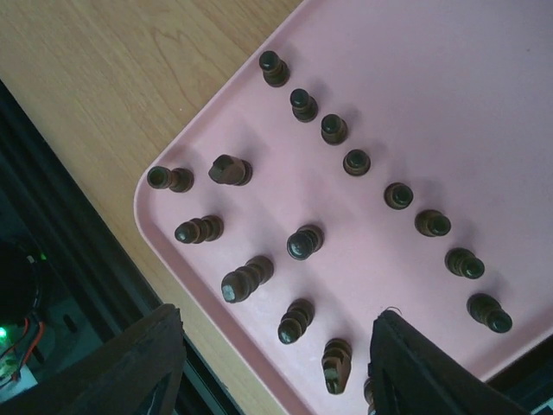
To pick up the dark pawn located at (485, 309), how wide is it across? Answer in inches.
Answer:
0.5 inches
Roughly how far is the dark pawn located at (485, 309) from the pink tray located at (438, 84) in the actual scene?
1: 10.0 inches
2: 2.4 inches
3: 4.9 inches
Answer:
3: 4.9 inches
Give me a length estimate for the dark pawn located at (485, 309).
1: 1.0 inches
2: 0.2 inches
3: 0.3 inches
4: 0.6 inches
Answer:
1: 1.0 inches
Compute the depth of the pink tray located at (438, 84) in camera coordinates.
1: 2.9 inches
2: 4.6 inches
3: 1.8 inches
4: 7.5 inches
Answer:
4: 7.5 inches
